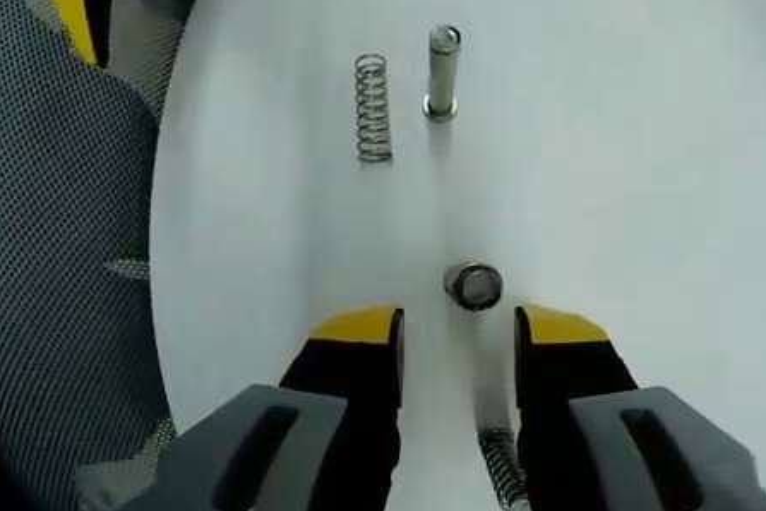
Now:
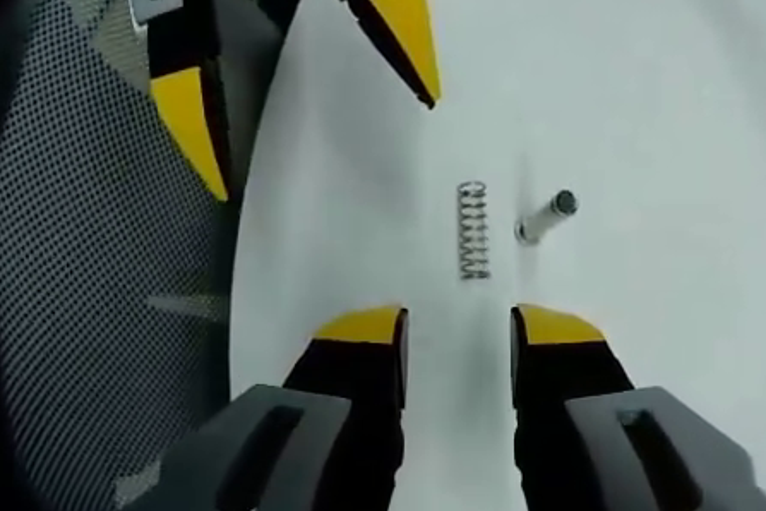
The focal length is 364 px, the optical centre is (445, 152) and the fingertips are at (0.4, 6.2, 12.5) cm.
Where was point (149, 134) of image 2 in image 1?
[75, 84]
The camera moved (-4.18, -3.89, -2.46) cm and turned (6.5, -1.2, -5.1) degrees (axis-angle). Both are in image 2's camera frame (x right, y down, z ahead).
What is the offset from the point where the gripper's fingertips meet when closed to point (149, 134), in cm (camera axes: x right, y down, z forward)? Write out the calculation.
In image 1: (75, 84)
Lens distortion: too large to triangulate
Depth ~ 15.9 cm
Right of the camera ~ -17.1 cm
Down from the camera ~ -1.0 cm
Offset = (right, down, depth) - fingertips = (-17.1, -1.0, 15.9) - (0.4, 6.2, 12.5) = (-17.5, -7.2, 3.4) cm
Between the fingers? no
